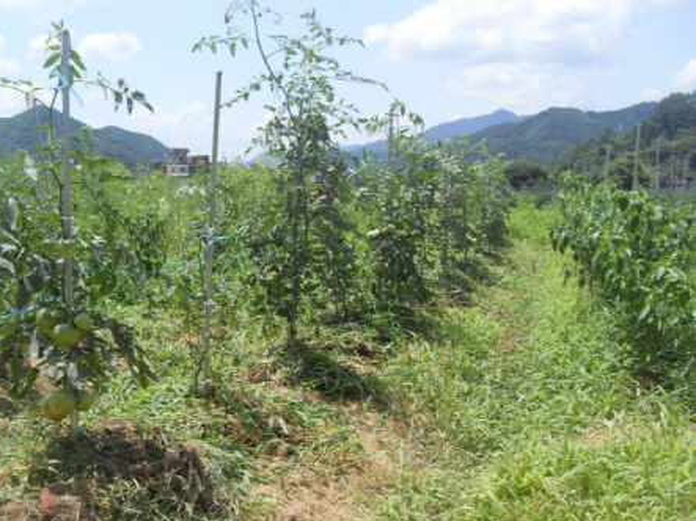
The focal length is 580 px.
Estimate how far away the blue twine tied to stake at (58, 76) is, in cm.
227.9
